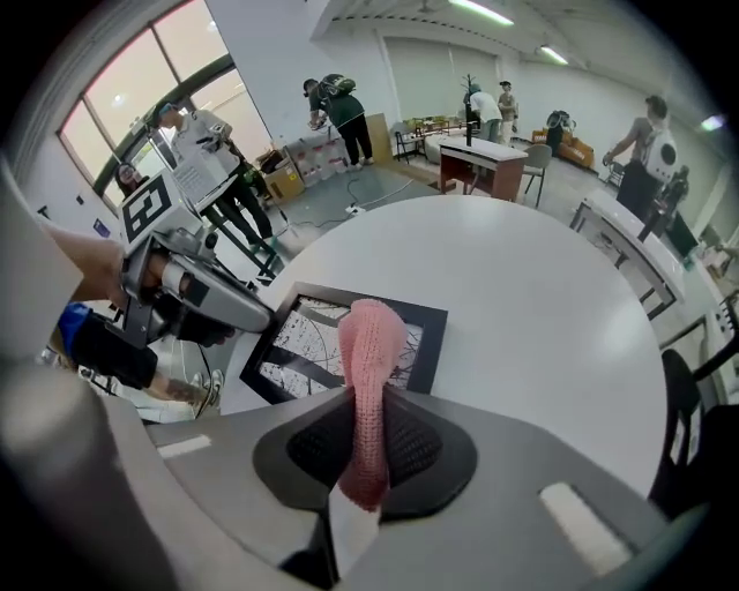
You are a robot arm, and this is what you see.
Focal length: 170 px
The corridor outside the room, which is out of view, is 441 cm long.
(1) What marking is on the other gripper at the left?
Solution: It has a black-and-white square marker, like a fiducial tag.
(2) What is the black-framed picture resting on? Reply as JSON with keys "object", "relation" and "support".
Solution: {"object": "black-framed picture", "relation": "on", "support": "round white table"}
(3) The surface at (499, 204) or the surface at (433, 154), which one's closer?
Solution: The surface at (499, 204)
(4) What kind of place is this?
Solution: An indoor workroom with several people
(5) how far away is the pink cloth at (370, 336) from the camera in this shot
Measure in cm. A rough figure will do. Don't use digits.
Solution: Nine centimetres
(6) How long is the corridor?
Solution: 441 cm
